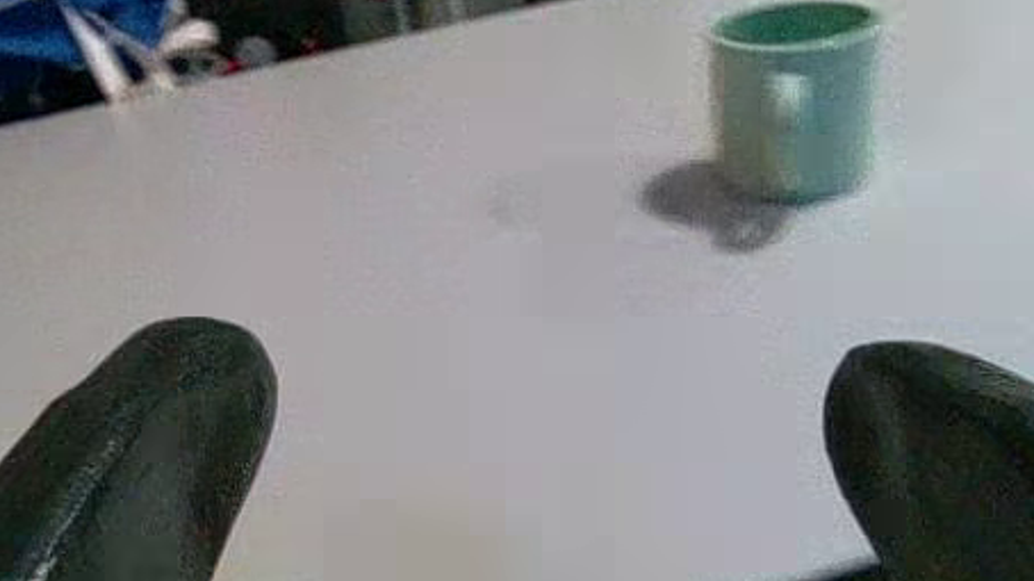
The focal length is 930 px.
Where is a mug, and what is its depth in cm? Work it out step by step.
Location: (795, 64)
Edge pixels: (720, 101), (871, 101)
Apparent size = 871 - 720 = 151 px
Physical size ≈ 6.7 cm
Depth = focal length × physical size / apparent size = 930 × 6.7 / 151 = 41.3 cm
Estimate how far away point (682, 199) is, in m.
0.45
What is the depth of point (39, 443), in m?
0.07
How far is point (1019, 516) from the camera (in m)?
0.07
